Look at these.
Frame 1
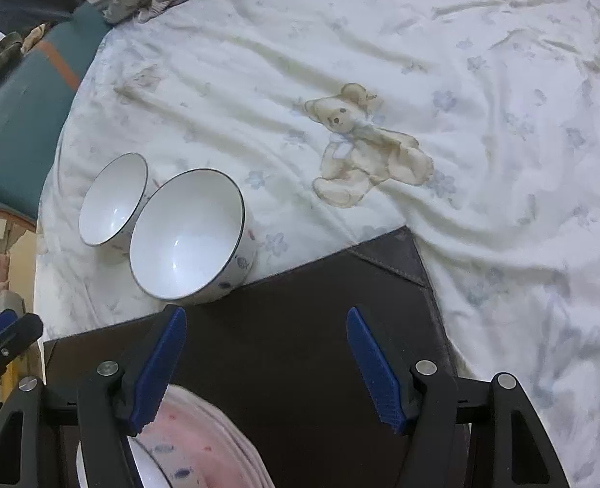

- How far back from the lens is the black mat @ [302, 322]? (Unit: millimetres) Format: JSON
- {"result_mm": 217}
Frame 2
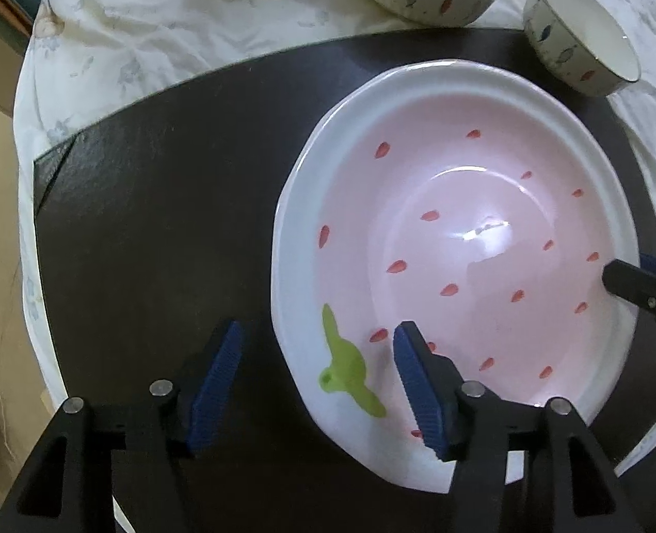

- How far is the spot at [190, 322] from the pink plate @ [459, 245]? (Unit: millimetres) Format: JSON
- {"result_mm": 137}
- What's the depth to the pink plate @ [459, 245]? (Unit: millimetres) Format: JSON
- {"result_mm": 140}
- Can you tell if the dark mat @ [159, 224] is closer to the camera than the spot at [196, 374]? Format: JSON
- {"result": false}
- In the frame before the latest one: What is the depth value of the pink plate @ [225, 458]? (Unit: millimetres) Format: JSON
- {"result_mm": 167}
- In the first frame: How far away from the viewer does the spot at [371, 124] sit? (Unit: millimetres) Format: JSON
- {"result_mm": 241}
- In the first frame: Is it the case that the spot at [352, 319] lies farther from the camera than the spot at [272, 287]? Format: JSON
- {"result": false}
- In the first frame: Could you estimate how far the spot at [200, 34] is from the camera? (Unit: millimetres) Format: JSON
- {"result_mm": 425}
